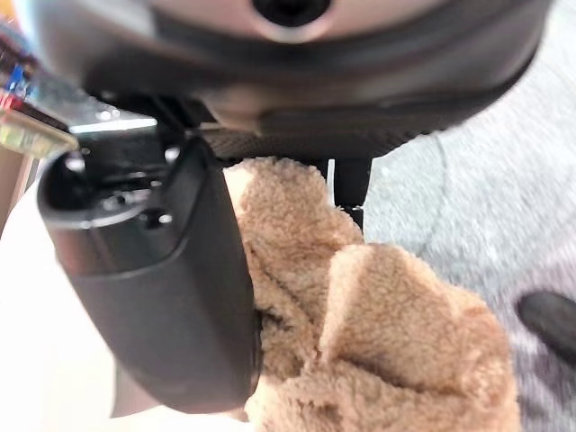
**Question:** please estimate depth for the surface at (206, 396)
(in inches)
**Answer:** 3.0 in

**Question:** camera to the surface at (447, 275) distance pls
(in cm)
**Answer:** 44.2 cm

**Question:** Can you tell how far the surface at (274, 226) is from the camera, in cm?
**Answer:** 8.9 cm

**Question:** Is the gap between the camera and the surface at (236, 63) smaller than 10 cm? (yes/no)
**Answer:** yes

